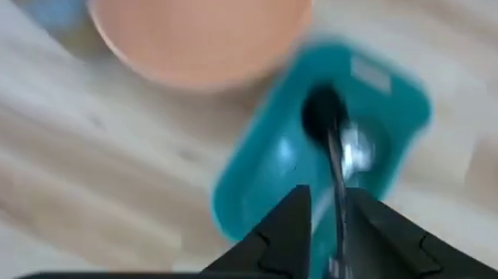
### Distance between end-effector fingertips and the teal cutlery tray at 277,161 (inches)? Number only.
7.1

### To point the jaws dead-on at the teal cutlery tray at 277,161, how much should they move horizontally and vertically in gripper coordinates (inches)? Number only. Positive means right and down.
(-1.0, 2.4)

